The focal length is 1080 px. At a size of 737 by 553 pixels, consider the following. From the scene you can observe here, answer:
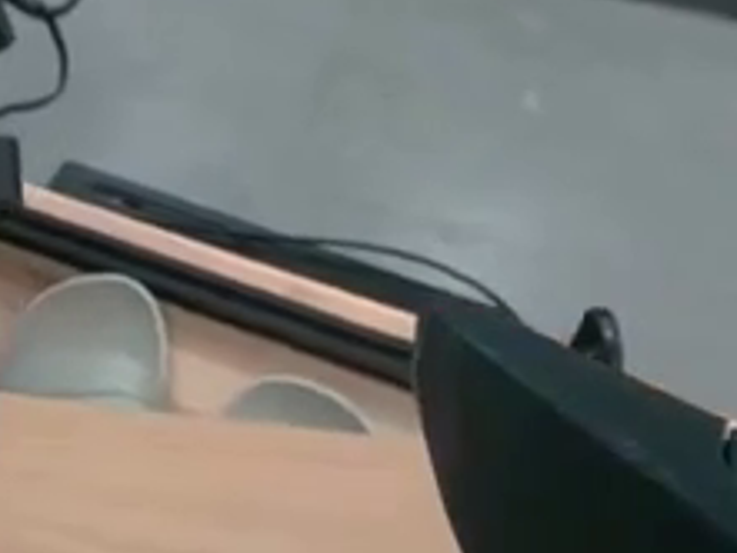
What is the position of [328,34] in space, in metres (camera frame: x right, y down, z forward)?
(-0.068, -0.406, 1.828)

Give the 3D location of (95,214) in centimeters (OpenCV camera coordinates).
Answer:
(-16.1, -3.5, 62.7)

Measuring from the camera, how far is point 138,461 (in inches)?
16.28

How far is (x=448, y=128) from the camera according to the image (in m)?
1.747

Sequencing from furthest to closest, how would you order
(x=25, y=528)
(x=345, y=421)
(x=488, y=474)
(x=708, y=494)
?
(x=345, y=421), (x=25, y=528), (x=488, y=474), (x=708, y=494)

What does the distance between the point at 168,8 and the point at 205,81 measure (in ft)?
0.594

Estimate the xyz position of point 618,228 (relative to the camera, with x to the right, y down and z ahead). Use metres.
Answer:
(0.347, -0.074, 1.676)

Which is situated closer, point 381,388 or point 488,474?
point 488,474

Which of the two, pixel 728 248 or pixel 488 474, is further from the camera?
pixel 728 248

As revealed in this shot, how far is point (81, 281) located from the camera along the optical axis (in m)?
0.600

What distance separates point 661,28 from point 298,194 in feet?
2.175

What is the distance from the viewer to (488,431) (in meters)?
0.096

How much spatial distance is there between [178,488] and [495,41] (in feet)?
4.987

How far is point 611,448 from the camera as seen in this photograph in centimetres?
7.8

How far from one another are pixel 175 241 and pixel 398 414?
0.157m

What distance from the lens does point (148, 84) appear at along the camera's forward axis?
1.763 meters

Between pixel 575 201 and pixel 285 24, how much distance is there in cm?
55.2

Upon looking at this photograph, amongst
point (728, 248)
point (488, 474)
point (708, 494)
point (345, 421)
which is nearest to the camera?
point (708, 494)

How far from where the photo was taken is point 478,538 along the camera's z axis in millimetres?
100

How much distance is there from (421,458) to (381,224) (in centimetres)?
124.5

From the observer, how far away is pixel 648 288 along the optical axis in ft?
5.348

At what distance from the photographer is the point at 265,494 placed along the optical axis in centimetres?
41.2

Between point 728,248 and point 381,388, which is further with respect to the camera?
point 728,248
